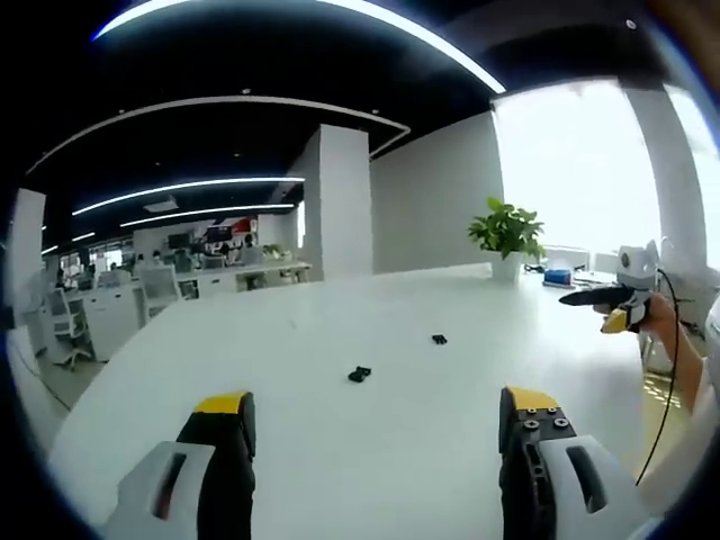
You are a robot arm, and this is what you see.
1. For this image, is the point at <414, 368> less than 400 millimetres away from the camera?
yes
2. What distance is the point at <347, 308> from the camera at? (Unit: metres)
0.629 metres
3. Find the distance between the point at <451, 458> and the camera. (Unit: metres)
0.150 metres
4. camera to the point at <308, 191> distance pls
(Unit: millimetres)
3048 millimetres
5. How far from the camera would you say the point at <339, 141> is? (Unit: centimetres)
268.3 centimetres
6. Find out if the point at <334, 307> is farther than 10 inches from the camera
yes
